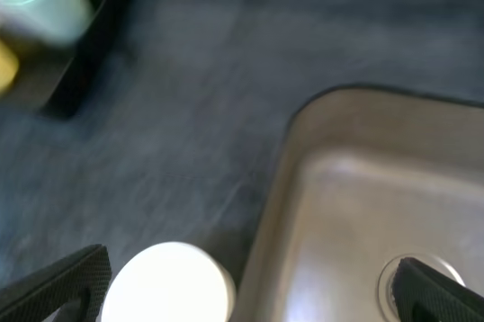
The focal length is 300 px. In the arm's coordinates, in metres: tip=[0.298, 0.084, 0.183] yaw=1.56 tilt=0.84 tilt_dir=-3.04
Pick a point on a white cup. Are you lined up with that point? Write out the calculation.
White cup: pixel (167, 283)
Spot straight below the gripper: (276, 269)
Gap right in the image: about -0.067 m
Gap up in the image: about -0.011 m
Image right, in the arm's axes = (cos(yaw), sin(yaw)) = (cos(1.56), sin(1.56)) = (0.011, 1.000)
Image up, in the arm's axes = (-sin(yaw), cos(yaw)) = (-1.000, 0.011)
Move = gap right * image right + gap up * image up = -0.067 * (0.011, 1.000) + (-0.011) * (-1.000, 0.011) = (0.010, -0.067) m
Goal = tip + move = (0.298, 0.084) + (0.010, -0.067) = (0.308, 0.017) m
Distance to move = sqrt(0.010^2 + (-0.067)^2) = 0.068 m
Lined up (within 0.02 m)? 0.068 >= 0.02, so no
